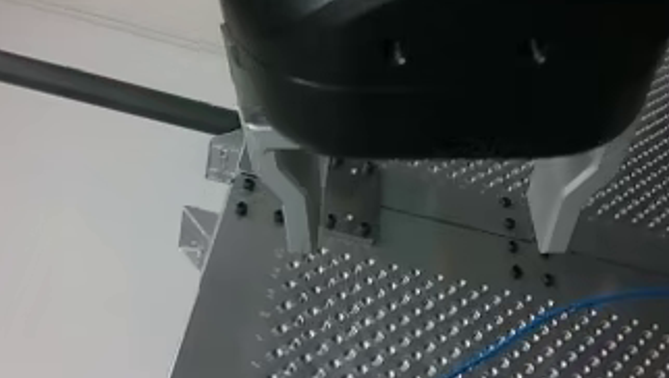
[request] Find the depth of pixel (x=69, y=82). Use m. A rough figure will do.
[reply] approx. 0.64 meters
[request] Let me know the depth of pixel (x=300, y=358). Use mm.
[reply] approx. 435 millimeters
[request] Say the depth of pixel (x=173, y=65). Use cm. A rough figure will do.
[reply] approx. 174 centimeters
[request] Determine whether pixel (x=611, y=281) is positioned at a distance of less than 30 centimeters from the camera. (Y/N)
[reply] N
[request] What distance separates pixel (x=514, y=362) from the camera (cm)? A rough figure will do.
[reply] approx. 47 centimeters
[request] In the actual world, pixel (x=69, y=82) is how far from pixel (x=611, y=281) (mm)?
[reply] approx. 548 millimeters
